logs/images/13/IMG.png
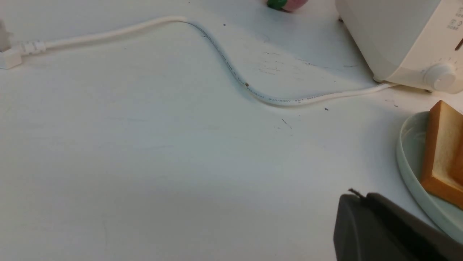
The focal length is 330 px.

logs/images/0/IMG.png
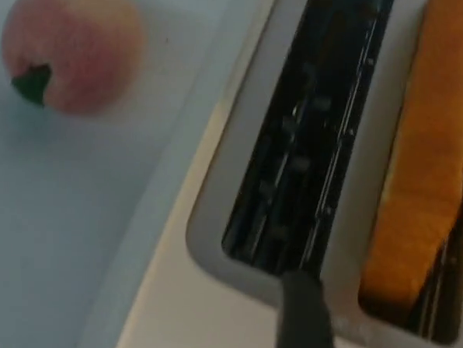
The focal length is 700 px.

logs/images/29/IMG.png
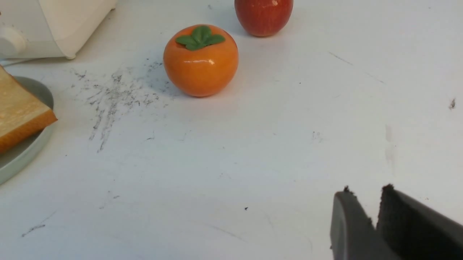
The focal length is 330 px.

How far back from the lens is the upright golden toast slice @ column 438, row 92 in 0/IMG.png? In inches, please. 7.8 inches.
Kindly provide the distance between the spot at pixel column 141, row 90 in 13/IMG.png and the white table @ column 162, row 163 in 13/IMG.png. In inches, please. 3.4 inches.
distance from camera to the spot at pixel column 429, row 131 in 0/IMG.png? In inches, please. 7.6 inches.
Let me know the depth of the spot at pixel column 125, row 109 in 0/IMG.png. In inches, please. 16.9 inches.
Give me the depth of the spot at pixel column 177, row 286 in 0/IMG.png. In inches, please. 7.9 inches.
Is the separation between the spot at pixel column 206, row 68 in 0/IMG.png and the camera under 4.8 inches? No.
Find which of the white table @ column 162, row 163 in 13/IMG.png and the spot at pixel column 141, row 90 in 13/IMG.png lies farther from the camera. The spot at pixel column 141, row 90 in 13/IMG.png.
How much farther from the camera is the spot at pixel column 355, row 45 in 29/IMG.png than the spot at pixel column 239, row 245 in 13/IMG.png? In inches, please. 8.6 inches.
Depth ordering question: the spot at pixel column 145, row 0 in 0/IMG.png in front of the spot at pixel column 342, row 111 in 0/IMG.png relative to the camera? No.
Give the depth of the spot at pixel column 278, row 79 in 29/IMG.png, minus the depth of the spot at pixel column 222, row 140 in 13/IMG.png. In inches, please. 4.2 inches.
